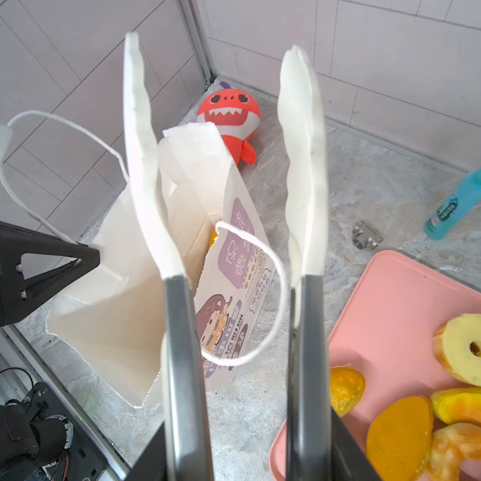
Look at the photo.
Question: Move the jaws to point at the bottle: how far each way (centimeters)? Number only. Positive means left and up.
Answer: [-29.5, 0.3]

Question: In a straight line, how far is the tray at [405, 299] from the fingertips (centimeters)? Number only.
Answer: 42.5

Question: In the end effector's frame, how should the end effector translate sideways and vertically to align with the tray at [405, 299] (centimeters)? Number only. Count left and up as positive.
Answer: [-25.5, -16.3]

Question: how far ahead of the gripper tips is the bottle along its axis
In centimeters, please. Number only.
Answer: 29.0

